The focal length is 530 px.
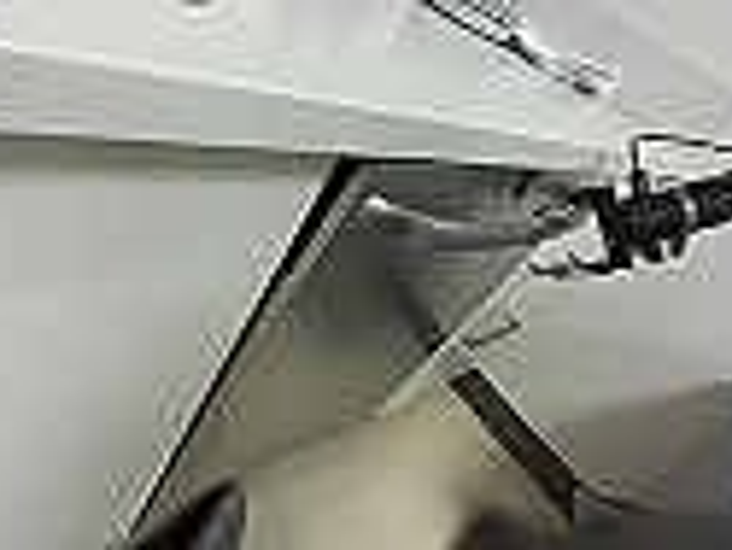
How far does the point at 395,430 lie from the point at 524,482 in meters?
0.412

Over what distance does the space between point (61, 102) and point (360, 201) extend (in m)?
0.272

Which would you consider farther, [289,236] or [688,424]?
[688,424]

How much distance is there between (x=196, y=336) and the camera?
0.504m

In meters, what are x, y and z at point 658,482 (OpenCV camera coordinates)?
(0.704, 0.505, 1.359)

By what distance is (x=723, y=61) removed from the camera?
3.844 feet

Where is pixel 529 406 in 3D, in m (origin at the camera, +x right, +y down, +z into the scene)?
(0.448, 0.365, 1.518)

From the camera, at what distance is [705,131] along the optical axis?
120.4cm

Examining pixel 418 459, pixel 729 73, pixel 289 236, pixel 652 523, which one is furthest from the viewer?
pixel 418 459

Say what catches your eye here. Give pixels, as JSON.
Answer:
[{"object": "dishwasher", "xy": [412, 307]}]

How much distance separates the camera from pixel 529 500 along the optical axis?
1.494m

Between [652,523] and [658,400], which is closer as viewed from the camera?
[652,523]

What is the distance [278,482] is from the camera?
1128 millimetres

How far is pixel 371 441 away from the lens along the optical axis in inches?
53.18

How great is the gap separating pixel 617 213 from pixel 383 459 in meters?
0.857

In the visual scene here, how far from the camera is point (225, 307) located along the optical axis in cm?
49.6

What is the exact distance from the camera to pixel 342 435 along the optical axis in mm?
1317

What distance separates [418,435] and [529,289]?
49.6 cm
